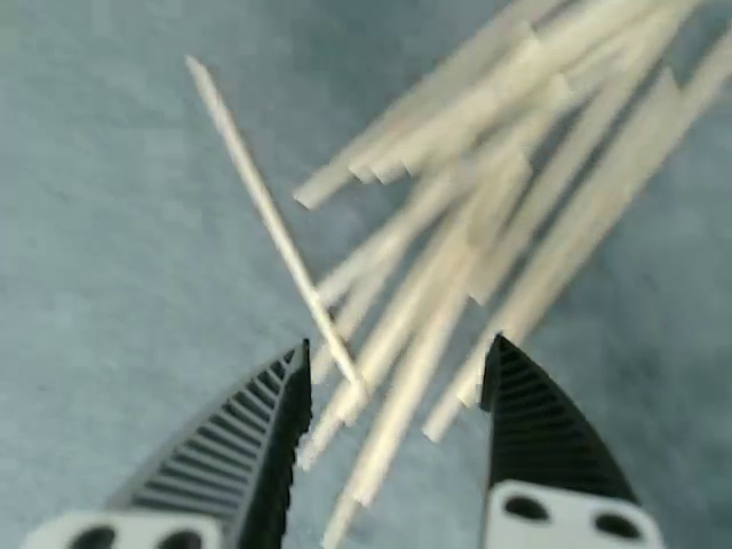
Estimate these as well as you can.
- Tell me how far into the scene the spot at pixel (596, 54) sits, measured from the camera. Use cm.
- 22.1 centimeters.
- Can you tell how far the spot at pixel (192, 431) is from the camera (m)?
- 0.097 meters.
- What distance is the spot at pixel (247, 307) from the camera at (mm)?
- 278 millimeters.
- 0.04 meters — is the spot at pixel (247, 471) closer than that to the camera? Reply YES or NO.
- NO.
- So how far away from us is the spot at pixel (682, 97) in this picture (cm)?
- 21.8 centimeters.
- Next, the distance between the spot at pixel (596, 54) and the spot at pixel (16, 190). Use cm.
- 31.6 centimeters.
